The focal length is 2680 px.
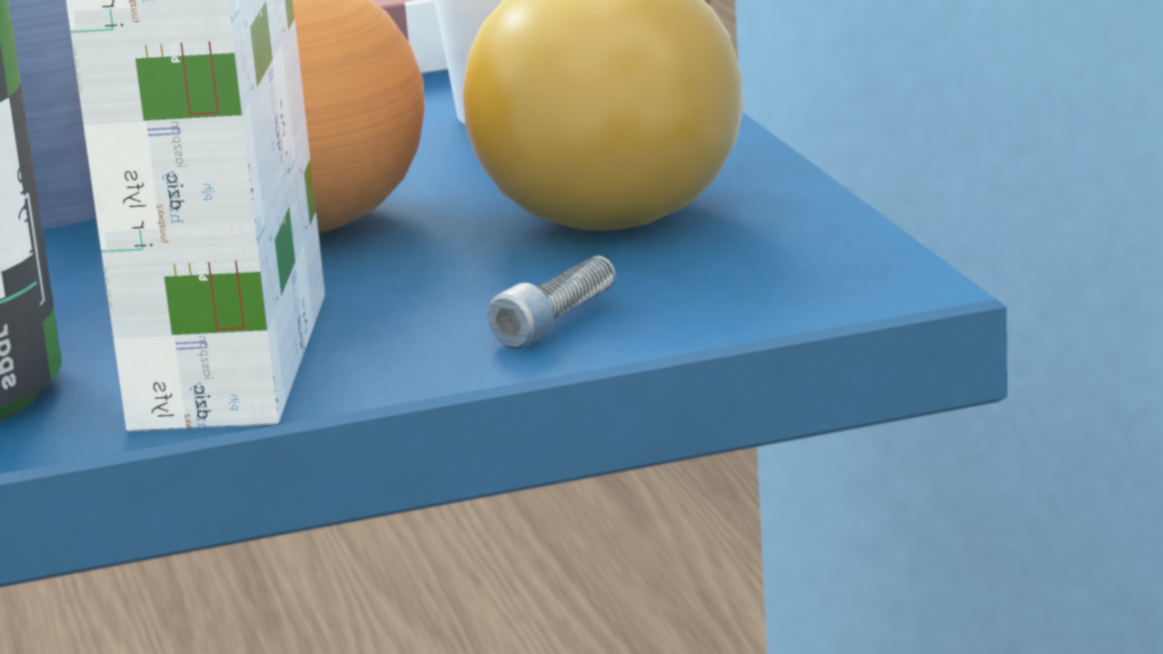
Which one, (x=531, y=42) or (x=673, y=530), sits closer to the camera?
(x=531, y=42)

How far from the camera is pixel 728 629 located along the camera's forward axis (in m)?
1.873

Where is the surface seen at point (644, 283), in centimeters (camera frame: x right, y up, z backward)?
(1.8, 1.2, -74.7)

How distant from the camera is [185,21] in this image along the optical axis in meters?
0.632

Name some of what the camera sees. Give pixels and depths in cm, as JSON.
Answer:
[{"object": "bolt", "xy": [546, 302], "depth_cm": 70.5}]

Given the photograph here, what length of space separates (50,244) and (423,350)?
162mm

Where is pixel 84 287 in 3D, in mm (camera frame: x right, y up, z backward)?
(-144, 11, -776)

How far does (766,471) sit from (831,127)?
27.3 centimetres

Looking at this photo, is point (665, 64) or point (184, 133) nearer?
point (184, 133)

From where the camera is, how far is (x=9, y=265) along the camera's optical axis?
0.671 metres

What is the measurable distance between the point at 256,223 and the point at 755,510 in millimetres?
1426

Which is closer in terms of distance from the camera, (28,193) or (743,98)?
(28,193)

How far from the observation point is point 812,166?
0.836 m

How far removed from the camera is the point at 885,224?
0.780 m

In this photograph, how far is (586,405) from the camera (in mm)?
690

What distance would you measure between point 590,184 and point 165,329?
0.488 feet

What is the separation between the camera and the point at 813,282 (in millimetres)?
738

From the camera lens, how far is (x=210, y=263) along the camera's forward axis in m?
0.654
